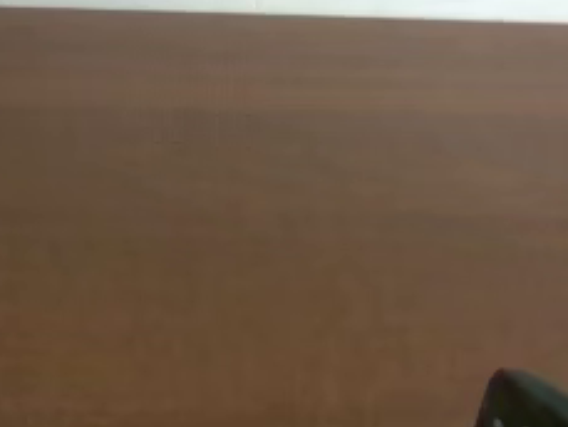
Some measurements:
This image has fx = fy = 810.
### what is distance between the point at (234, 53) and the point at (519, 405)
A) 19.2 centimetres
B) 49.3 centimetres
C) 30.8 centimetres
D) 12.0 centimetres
B) 49.3 centimetres

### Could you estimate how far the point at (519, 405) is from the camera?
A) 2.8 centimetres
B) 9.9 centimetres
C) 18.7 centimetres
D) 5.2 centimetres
B) 9.9 centimetres

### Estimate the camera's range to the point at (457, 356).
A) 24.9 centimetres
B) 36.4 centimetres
B) 36.4 centimetres

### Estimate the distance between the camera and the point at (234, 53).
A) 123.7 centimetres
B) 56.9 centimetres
B) 56.9 centimetres

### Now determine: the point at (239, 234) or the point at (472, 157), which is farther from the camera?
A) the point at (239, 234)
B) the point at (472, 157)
B) the point at (472, 157)

